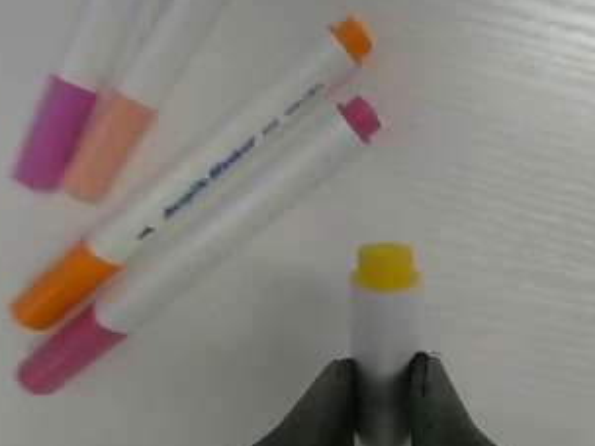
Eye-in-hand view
how far is the point at <453, 177> from the yellow-capped pen @ <384, 296> in real life
I need it in centimetres. -> 7.7
